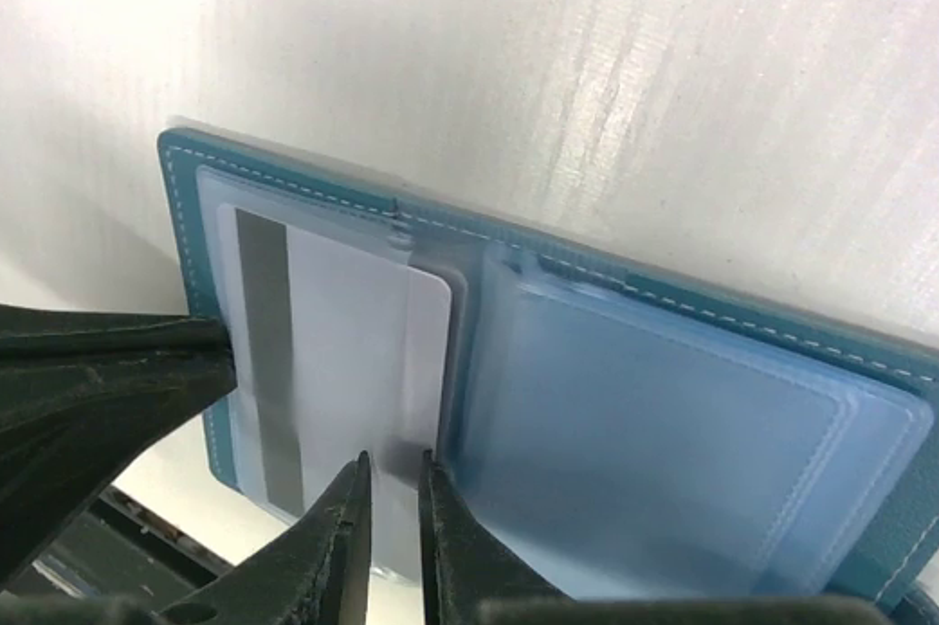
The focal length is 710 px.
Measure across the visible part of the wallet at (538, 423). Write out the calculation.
True size ~ 14.2 cm
Edges: (229, 329), (937, 546)
Size in pixels = sqrt((937 - 229)**2 + (546 - 329)**2) = 741 px
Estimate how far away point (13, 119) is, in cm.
17.4
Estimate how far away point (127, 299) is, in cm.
18.9
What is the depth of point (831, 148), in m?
0.094
